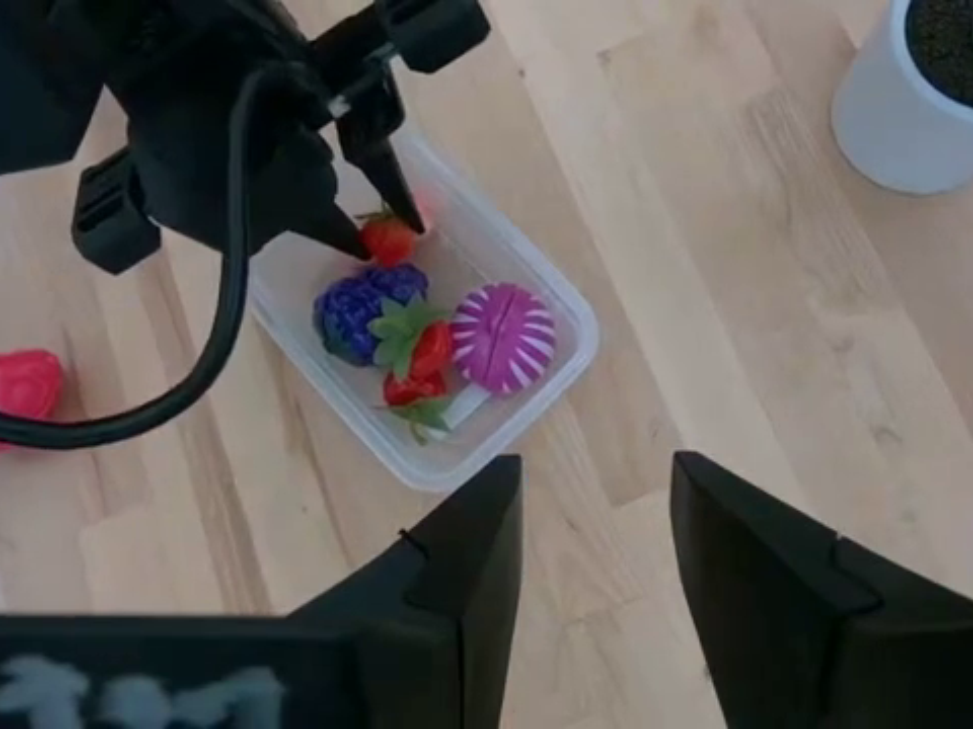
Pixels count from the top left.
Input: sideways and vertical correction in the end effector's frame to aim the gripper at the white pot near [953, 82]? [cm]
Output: 18.4 cm to the right and 7.4 cm up
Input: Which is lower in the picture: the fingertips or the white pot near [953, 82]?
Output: the fingertips
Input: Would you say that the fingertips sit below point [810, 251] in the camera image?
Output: yes
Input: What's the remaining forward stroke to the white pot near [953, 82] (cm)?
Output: approx. 23.2 cm
